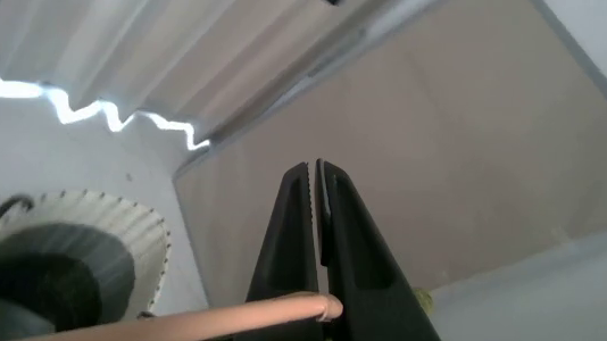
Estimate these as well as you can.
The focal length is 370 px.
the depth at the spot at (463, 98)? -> The spot at (463, 98) sits about 1.036 m away.
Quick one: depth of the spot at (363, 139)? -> It's roughly 1.162 m from the lens.
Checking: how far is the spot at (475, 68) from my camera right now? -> The camera is 1.031 m from the spot at (475, 68).
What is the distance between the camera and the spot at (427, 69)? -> Close to 1.100 m.
